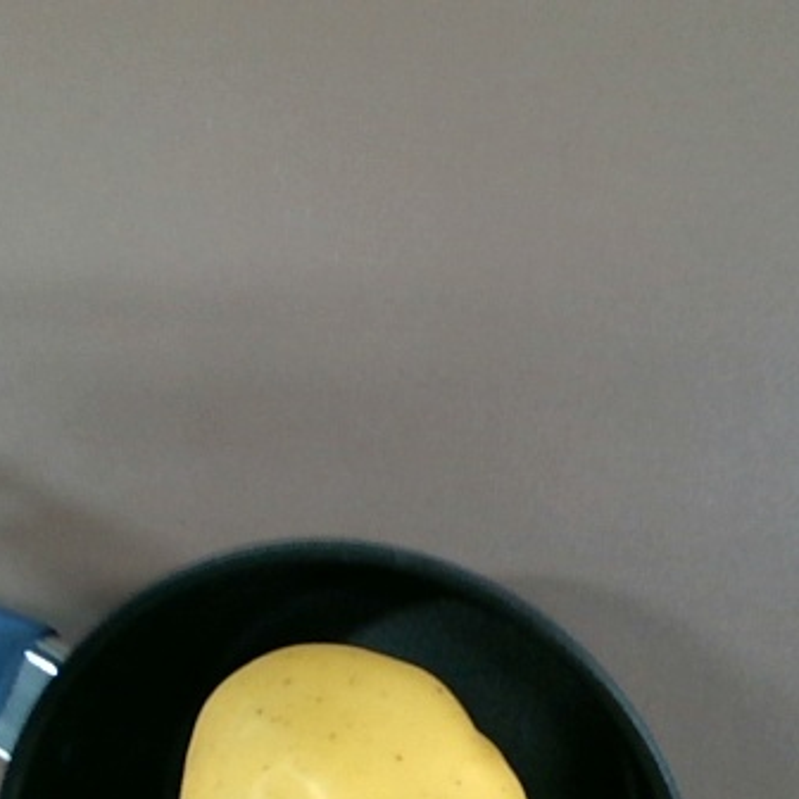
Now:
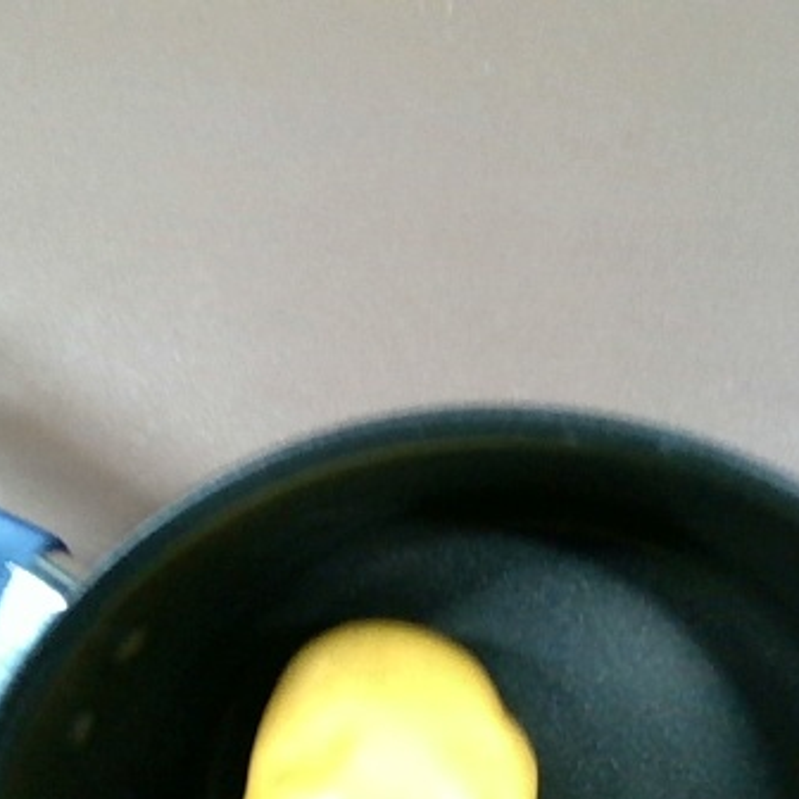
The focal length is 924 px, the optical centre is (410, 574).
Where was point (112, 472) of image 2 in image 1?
[94, 564]
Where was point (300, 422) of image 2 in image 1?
[226, 520]
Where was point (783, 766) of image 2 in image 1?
[579, 749]
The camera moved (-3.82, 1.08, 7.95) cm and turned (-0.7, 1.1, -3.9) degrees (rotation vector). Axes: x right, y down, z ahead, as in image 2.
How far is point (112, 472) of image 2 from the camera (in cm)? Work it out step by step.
Match in image 1: (94, 564)
Lens distortion: small
Without the rotation = (94, 564) rotated by (0.7, -1.1, 3.9) degrees = (76, 530)
Disparity in y = 530 - 472 = 58 px
Pixels from centre = 530 - 574 = -44 px
Depth = (focal length · move down - pixels from centre · move ahead) / disparity = (924 · 1.08 - (-44) · 7.95) / 58 = (997.92 - (-349.8)) / 58 = 1347.72 / 58 = 23.2 cm
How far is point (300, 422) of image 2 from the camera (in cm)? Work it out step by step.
Match in image 1: (226, 520)
Lens distortion: small
Without the rotation = (226, 520) rotated by (0.7, -1.1, 3.9) degrees = (212, 495)
Disparity in x = 212 - 300 = -88 px
Pixels from centre = 212 - 410 = -198 px
Depth = (focal length · move right - pixels from centre · move ahead) / disparity = (924 · (-3.82) - (-198) · 7.95) / (-88) = (-3529.68 - (-1574.1)) / (-88) = -1955.58 / (-88) = 22.2 cm
